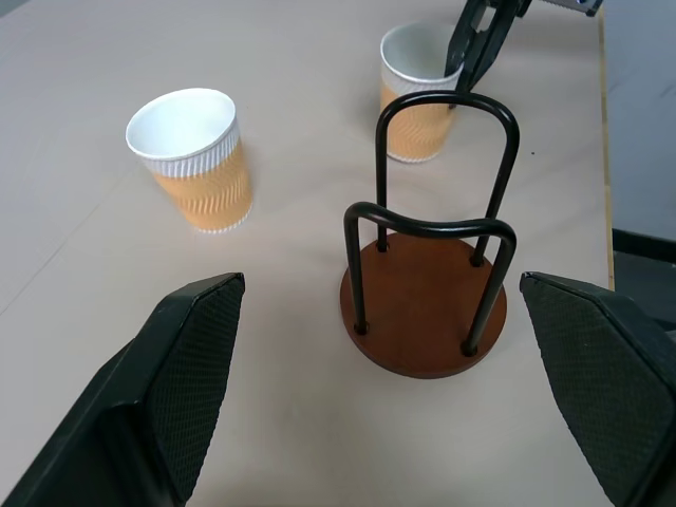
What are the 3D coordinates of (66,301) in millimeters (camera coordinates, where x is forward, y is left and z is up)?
(302, 200, -34)

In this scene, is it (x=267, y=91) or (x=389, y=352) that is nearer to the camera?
(x=389, y=352)

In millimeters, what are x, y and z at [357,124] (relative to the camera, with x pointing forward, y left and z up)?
(376, -17, 119)

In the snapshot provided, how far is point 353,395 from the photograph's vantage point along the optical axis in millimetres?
242

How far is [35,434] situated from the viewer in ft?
0.816

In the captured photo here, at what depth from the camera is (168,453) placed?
0.064 meters

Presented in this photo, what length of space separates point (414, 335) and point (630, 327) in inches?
7.35

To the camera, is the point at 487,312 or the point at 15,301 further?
the point at 15,301

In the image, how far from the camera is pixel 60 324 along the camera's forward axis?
0.291 meters

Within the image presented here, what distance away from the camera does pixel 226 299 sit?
0.301ft

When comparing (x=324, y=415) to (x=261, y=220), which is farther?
(x=261, y=220)

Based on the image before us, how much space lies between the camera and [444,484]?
0.212 m

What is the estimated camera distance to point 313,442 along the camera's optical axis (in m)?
0.229

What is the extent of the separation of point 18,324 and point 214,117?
0.674ft

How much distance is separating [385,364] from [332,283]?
2.72 inches

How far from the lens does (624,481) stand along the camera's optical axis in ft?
0.218

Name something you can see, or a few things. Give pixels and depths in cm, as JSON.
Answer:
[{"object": "holder", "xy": [424, 317], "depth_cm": 25.8}]
